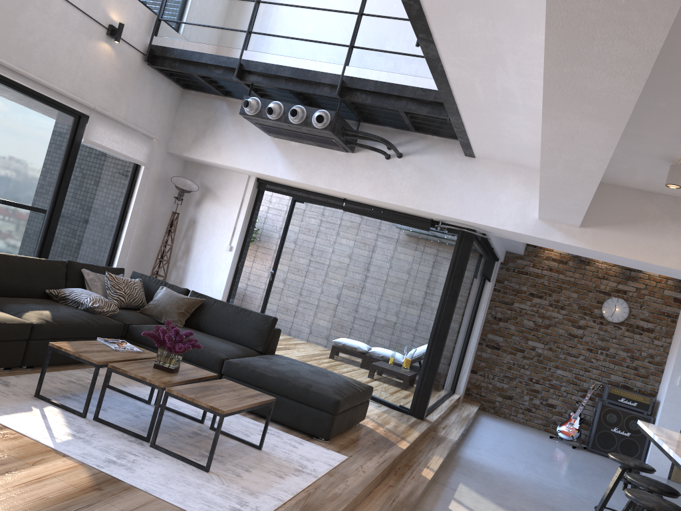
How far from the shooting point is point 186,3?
237 inches

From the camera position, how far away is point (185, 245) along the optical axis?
707 centimetres

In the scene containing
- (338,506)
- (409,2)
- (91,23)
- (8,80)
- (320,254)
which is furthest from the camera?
(320,254)

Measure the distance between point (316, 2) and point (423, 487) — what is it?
4366 mm

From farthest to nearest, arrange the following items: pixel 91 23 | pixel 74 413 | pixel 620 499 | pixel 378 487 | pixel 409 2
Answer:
pixel 620 499 > pixel 91 23 > pixel 378 487 > pixel 74 413 > pixel 409 2

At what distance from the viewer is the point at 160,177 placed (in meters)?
6.84

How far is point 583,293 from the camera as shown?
339 inches

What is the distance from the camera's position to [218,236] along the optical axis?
6.94 metres

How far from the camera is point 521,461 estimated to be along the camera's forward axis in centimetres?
641

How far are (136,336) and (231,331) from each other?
0.86 m

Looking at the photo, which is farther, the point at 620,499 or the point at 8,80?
the point at 620,499

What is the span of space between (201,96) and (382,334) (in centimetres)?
339

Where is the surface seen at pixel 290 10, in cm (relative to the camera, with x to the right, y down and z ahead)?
(-48, -243, 563)

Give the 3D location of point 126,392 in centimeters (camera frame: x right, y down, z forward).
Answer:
(-152, 91, 419)

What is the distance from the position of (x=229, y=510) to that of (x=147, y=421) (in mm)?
1168

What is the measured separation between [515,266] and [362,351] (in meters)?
3.44

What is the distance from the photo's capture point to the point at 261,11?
573cm

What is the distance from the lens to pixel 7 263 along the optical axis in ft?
15.2

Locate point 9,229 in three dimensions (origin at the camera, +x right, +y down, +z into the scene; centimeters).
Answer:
(-294, -31, 524)

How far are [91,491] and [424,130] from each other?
440cm

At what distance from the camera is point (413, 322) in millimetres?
6378

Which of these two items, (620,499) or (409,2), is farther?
(620,499)

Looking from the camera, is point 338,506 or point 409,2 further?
point 338,506
